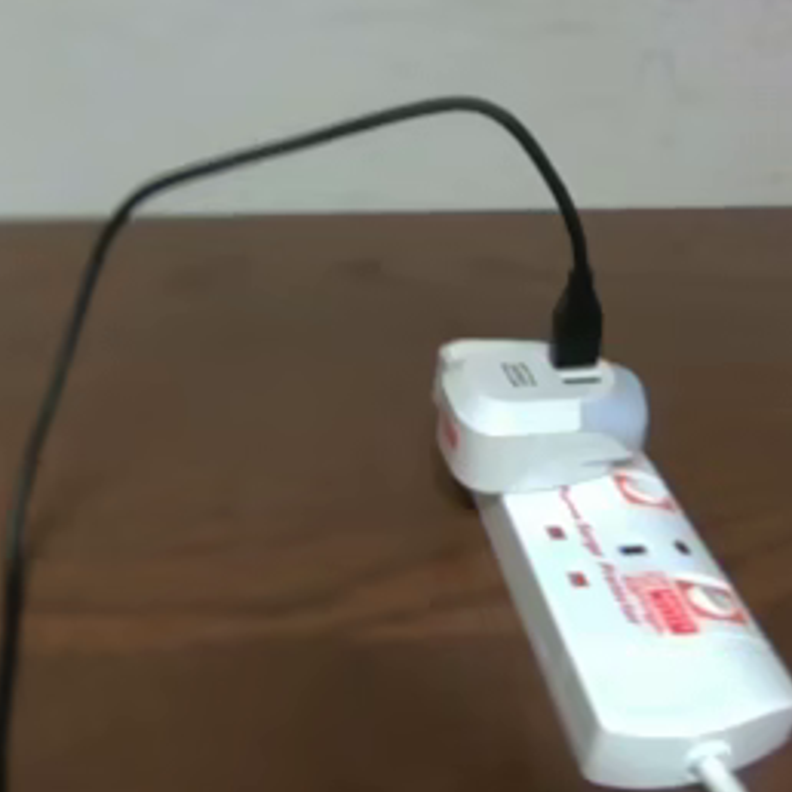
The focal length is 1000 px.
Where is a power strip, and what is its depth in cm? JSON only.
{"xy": [676, 689], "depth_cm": 27.3}
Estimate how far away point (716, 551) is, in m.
0.359
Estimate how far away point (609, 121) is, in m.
0.596
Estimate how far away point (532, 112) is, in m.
0.589
